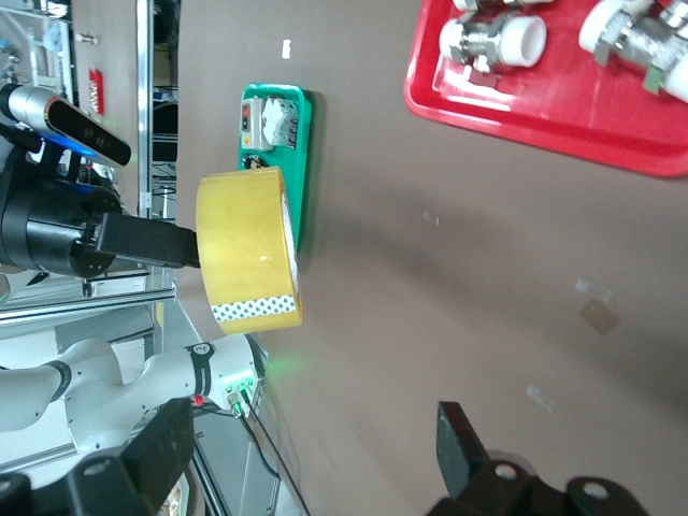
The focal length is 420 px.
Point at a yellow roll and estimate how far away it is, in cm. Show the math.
Pixel: (247, 255)
Edges: (235, 172), (258, 330)
Span in the image = √((258 - 235)² + (330 - 172)²) = 160 px
Actual span ≈ 12.3 cm
Distance = focal length × actual span / span in the image = 420 × 12.3 / 160 = 32.3 cm
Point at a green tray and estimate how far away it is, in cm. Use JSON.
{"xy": [292, 160], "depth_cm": 79.7}
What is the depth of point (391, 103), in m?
0.57
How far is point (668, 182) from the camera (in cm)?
33.2
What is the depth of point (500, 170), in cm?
45.0
